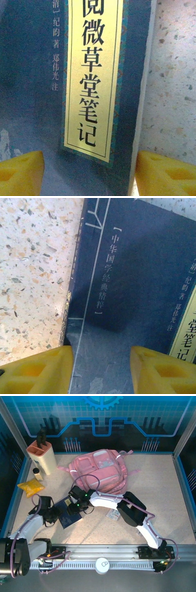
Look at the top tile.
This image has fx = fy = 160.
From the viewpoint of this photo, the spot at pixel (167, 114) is 8.8 centimetres away.
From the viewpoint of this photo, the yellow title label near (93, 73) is 8.4 centimetres away.
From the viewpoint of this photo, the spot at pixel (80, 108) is 9.0 centimetres away.
